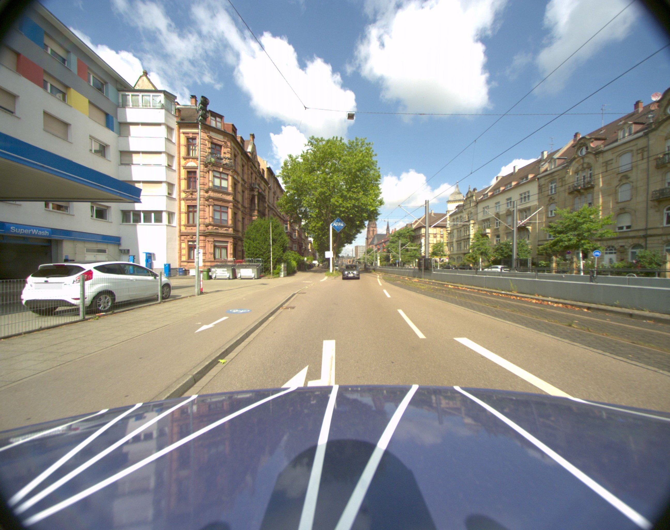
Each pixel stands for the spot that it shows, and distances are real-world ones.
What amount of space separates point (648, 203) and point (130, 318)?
4535cm

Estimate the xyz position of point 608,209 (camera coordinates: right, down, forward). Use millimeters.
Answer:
(34479, -7335, 29822)

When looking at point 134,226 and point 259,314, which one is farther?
point 134,226

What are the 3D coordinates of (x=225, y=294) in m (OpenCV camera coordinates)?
(-5.44, 1.33, 11.53)

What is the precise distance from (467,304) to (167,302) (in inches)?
449

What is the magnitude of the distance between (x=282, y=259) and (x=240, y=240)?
26.2 ft

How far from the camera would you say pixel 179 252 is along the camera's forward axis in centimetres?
2402

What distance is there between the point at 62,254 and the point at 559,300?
30636 mm

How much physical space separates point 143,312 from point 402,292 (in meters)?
10.9

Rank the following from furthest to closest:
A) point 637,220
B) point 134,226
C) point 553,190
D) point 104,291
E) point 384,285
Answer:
point 553,190 > point 637,220 > point 134,226 > point 384,285 > point 104,291

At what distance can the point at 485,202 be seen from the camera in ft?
175

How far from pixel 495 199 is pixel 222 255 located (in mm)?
54095

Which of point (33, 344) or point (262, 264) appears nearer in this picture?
point (33, 344)

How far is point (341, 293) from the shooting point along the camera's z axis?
13429 mm

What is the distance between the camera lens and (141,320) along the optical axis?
6.28 meters

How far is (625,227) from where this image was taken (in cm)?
3082

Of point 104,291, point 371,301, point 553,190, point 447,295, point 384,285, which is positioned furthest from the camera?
point 553,190

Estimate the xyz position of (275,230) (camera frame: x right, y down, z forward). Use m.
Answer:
(-6.32, -3.85, 24.47)

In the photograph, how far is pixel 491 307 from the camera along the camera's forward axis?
8292mm

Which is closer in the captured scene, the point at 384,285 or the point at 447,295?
the point at 447,295

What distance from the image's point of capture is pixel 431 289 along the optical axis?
549 inches

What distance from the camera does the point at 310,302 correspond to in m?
10.6

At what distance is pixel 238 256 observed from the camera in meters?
28.5
